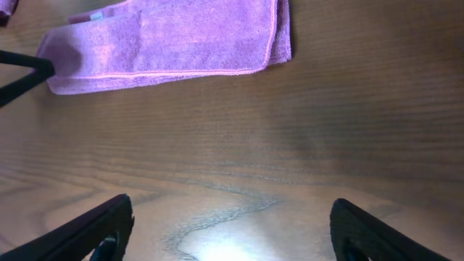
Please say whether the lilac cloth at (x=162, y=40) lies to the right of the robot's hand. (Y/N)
N

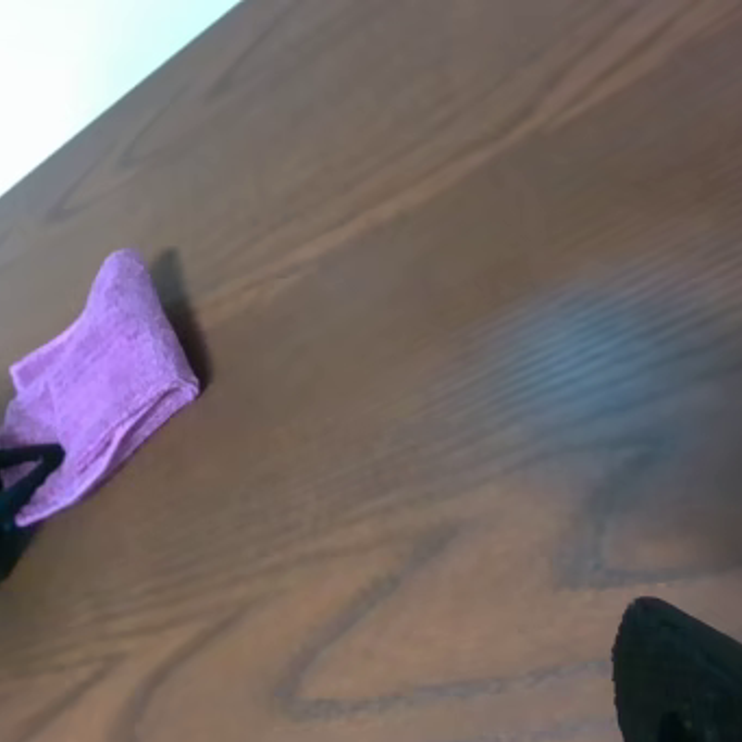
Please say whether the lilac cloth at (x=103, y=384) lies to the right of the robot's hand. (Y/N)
N

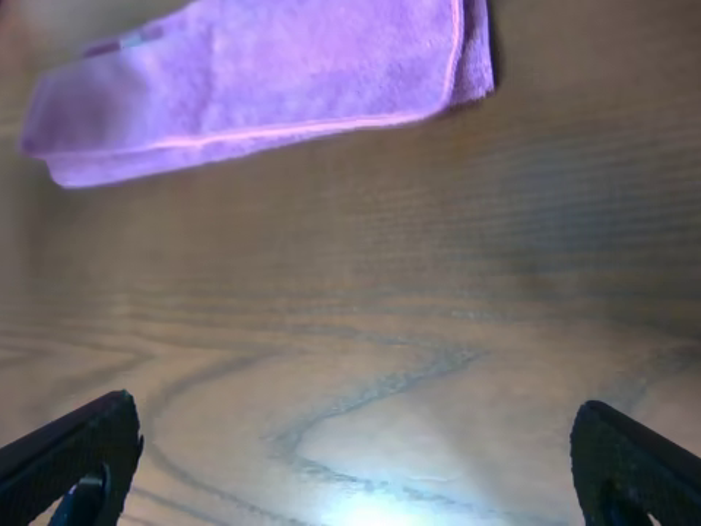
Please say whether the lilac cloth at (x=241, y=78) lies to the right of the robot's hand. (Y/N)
N

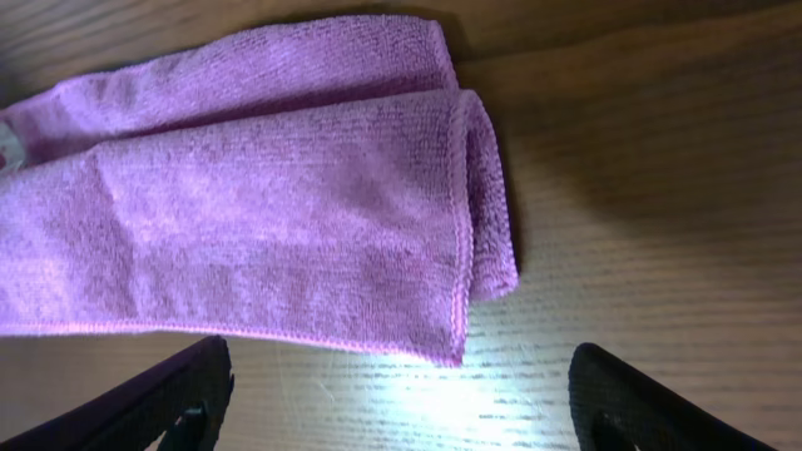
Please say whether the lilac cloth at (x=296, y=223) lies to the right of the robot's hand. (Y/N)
N

